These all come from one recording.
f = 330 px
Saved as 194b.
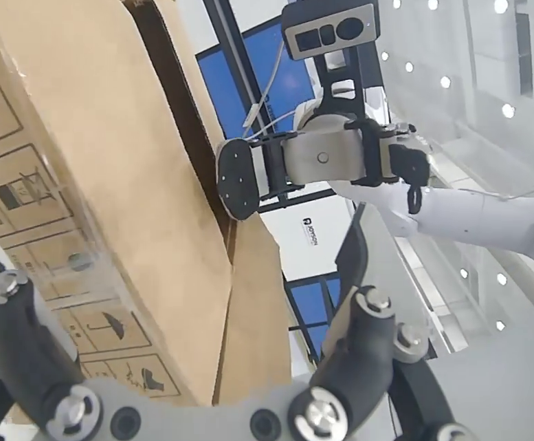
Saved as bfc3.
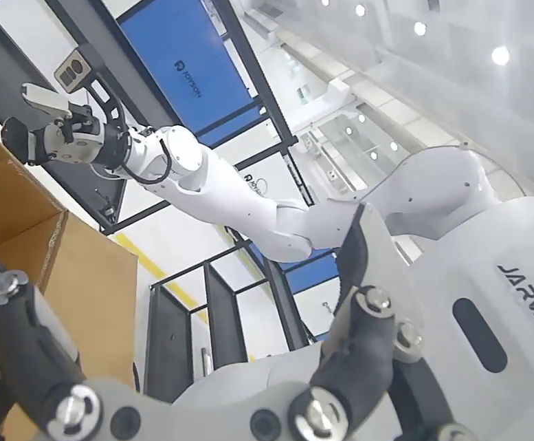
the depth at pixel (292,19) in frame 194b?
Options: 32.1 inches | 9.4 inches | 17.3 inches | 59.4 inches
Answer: 9.4 inches
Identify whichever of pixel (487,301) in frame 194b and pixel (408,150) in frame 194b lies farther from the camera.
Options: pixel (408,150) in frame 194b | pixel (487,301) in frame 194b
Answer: pixel (487,301) in frame 194b
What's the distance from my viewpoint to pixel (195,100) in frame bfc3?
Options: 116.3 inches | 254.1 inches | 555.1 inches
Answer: 116.3 inches
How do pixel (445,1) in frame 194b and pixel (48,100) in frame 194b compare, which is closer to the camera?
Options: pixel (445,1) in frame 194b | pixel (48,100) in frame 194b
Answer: pixel (48,100) in frame 194b
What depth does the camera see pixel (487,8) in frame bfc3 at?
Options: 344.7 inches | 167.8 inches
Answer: 167.8 inches
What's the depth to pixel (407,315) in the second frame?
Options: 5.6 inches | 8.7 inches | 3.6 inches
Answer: 3.6 inches
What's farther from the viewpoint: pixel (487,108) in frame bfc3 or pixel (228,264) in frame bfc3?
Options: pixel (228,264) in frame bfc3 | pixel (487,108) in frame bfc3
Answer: pixel (487,108) in frame bfc3
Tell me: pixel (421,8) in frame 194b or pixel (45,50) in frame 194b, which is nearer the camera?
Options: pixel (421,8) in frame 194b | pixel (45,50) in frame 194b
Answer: pixel (45,50) in frame 194b
